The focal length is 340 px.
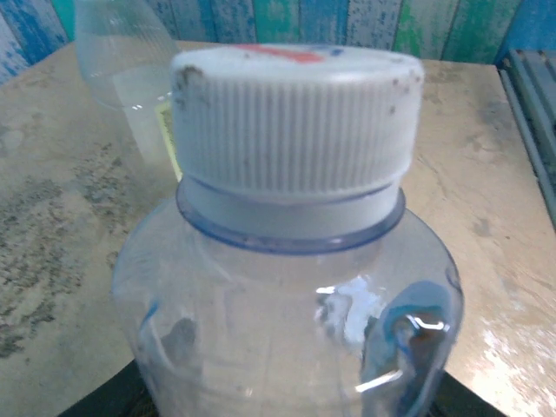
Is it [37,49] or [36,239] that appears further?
[37,49]

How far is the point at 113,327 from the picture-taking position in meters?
0.240

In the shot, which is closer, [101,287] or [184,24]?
[101,287]

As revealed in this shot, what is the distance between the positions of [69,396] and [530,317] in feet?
1.018

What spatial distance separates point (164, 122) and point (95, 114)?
270 mm

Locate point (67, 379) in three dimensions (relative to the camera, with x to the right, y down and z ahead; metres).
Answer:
(-0.137, 0.110, 0.217)

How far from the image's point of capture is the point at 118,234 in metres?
0.298

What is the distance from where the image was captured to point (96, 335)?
0.775 feet

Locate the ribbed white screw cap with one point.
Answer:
(291, 122)

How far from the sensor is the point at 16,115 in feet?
1.443

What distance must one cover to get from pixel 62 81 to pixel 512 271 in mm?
607

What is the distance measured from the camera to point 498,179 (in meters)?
0.329

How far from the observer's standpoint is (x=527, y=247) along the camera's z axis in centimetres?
27.4

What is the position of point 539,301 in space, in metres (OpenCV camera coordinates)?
(0.187, 0.067, 0.242)

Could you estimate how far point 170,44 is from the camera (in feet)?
0.710

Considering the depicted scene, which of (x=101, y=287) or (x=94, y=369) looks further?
(x=101, y=287)

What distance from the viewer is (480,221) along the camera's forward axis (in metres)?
0.294

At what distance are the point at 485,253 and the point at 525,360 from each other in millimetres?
84
